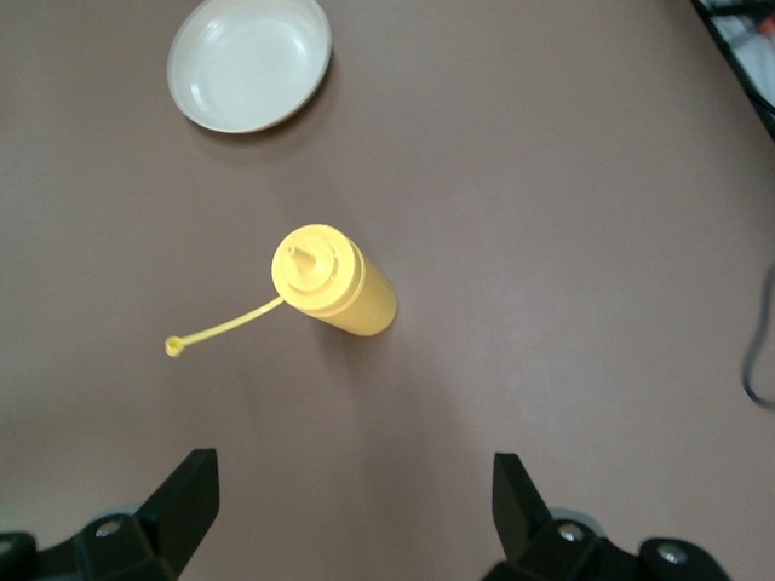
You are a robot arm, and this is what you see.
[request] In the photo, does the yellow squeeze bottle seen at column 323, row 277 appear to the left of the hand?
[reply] Yep
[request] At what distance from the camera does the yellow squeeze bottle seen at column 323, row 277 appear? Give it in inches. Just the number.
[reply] 12.3
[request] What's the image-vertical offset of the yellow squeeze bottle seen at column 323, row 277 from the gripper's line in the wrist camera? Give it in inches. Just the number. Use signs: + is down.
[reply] -2.0
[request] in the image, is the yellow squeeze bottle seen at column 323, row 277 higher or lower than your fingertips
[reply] Higher
